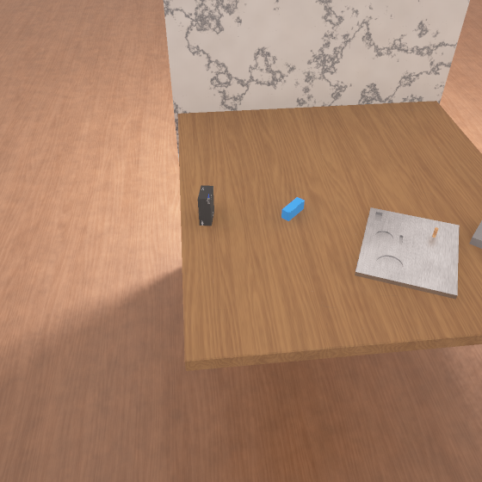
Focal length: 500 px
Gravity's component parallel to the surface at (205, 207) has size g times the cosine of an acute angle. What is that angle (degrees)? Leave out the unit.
0
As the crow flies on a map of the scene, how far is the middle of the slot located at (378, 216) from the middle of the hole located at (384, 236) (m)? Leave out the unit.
0.062
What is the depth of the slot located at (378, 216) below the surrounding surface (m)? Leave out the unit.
0.006
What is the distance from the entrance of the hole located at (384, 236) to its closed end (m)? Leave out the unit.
0.003
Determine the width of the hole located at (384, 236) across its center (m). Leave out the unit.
0.035
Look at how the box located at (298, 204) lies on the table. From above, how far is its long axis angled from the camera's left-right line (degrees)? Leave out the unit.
50
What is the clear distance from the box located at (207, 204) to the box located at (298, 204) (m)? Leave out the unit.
0.142
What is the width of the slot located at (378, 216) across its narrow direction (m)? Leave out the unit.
0.014
